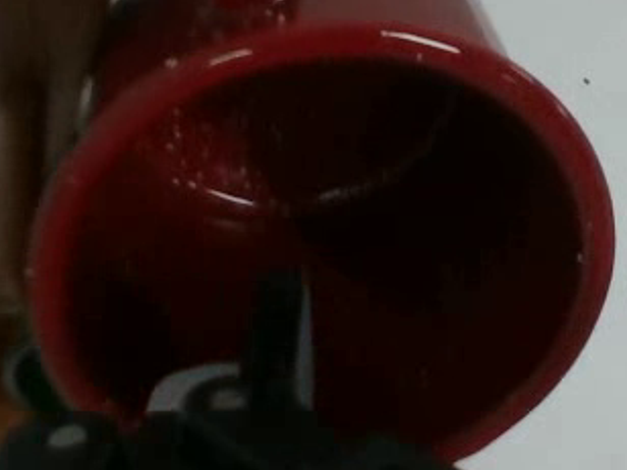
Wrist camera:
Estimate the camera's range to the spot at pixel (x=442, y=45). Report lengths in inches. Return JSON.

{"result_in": 6.9}

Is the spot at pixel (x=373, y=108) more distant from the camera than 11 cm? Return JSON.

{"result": true}

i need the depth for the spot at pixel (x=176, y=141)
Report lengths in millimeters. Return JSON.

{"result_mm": 251}

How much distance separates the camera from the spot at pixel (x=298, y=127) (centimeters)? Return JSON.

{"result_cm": 25.7}

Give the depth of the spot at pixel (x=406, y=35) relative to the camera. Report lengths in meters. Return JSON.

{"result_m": 0.175}

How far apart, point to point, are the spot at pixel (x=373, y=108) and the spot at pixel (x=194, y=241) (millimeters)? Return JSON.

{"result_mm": 46}

